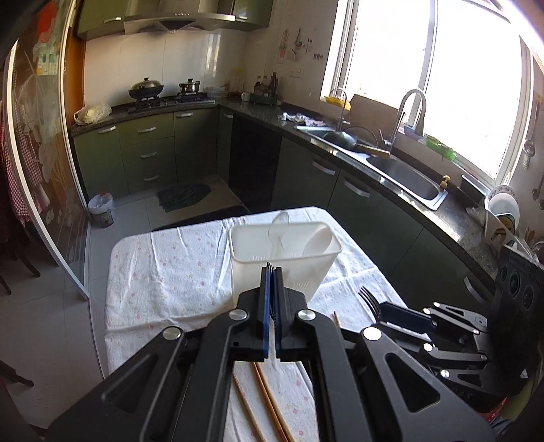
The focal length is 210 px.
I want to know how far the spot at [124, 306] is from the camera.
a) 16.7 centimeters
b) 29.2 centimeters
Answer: b
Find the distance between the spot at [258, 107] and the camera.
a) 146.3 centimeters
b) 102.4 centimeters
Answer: a
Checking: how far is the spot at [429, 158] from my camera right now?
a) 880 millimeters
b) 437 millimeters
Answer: a
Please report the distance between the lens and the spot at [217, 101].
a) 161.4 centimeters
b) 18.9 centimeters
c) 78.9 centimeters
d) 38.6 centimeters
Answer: a
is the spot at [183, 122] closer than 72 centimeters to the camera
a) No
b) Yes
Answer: a
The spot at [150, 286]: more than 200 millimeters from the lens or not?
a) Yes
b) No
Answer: a
